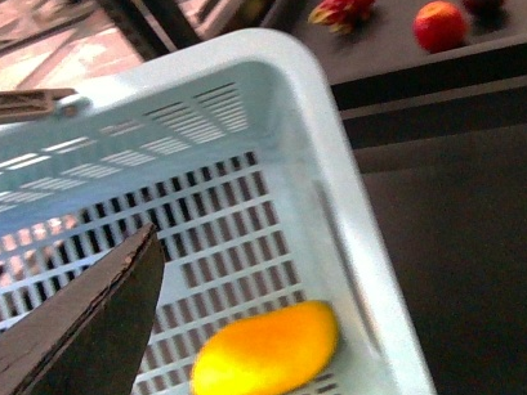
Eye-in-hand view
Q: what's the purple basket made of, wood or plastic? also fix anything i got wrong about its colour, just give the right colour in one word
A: white
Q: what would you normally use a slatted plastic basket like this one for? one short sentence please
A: it's normally used for holding, carrying or storing things.
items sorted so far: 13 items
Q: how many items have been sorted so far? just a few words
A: 13 items so far
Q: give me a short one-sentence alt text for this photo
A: a close-up of a pale plastic basket with a fruit-like item inside, on a dark surface.
Q: To line the hand up with the mango at (266, 354), how far left or right, and how far up or down?
A: Just 4.7 centimeters left and 27.7 centimeters down.
